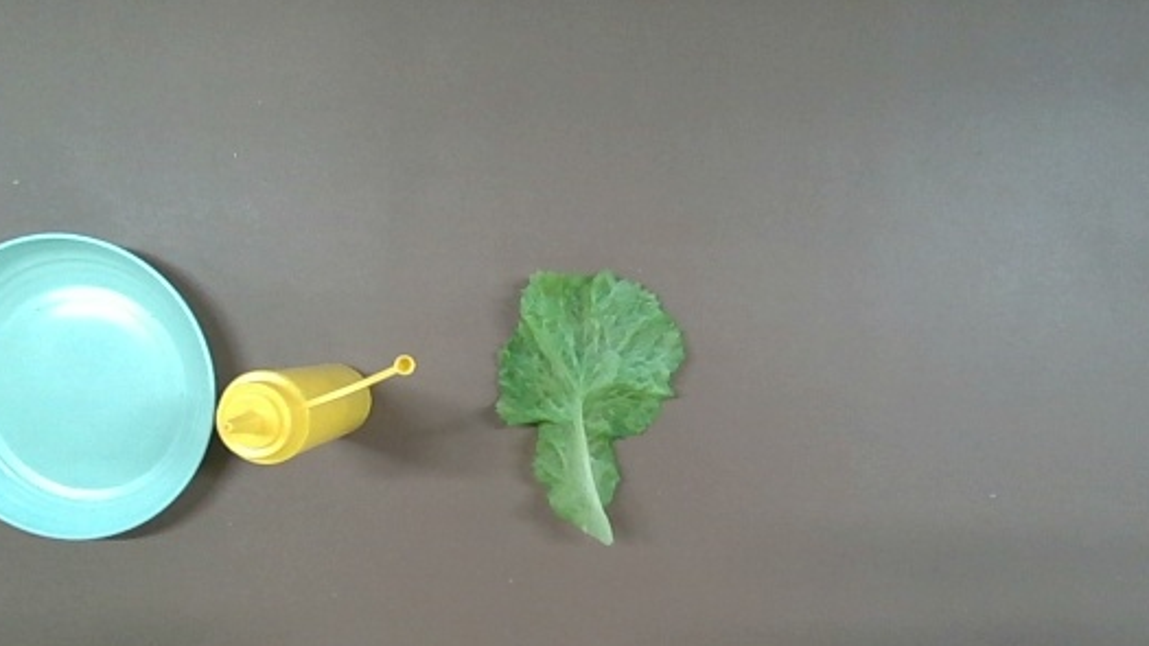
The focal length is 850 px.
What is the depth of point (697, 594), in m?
0.573
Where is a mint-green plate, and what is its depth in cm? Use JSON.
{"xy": [64, 366], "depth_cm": 56.2}
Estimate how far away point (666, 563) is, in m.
0.571
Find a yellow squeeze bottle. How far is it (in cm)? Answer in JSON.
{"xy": [279, 414], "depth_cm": 41.4}
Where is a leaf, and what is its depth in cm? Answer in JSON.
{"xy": [596, 349], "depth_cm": 53.7}
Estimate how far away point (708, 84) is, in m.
0.532
